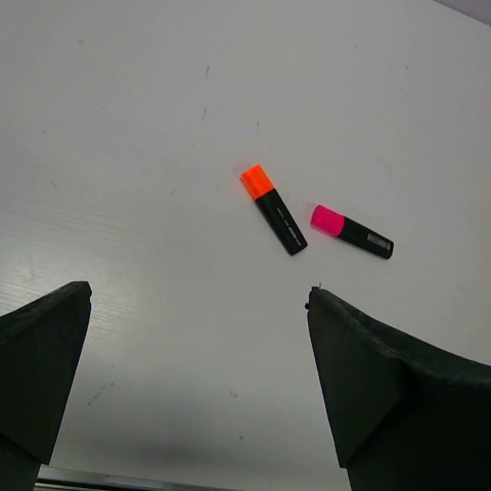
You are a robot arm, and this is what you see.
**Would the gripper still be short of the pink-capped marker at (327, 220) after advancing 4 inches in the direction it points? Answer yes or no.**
yes

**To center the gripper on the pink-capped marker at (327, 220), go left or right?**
Easy: right.

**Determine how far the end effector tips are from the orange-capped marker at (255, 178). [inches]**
Looks like 11.8 inches.

